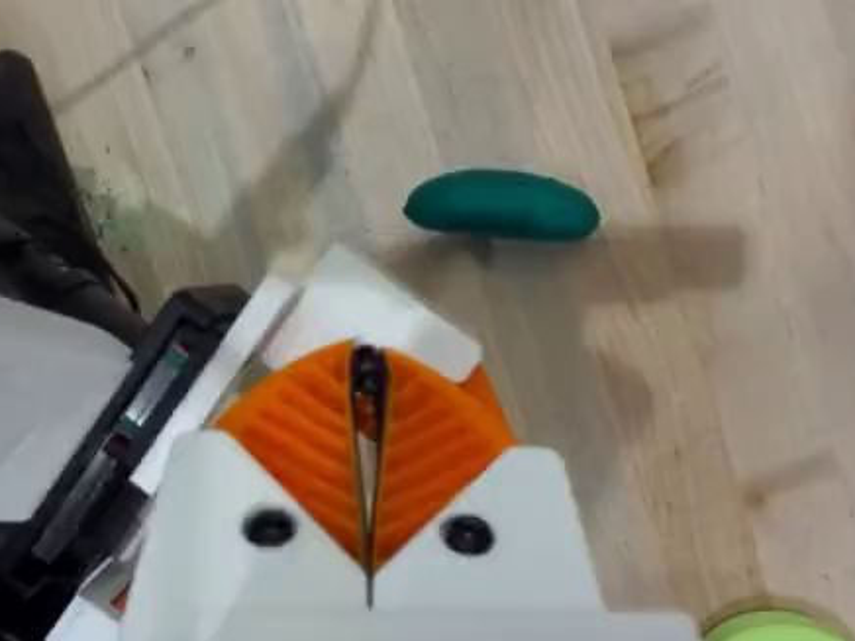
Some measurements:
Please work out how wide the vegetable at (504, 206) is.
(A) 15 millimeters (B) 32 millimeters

(B) 32 millimeters

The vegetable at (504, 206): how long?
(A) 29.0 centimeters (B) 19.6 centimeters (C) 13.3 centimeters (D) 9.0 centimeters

(D) 9.0 centimeters

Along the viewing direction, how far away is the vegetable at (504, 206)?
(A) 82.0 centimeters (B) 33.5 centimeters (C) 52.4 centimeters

(B) 33.5 centimeters

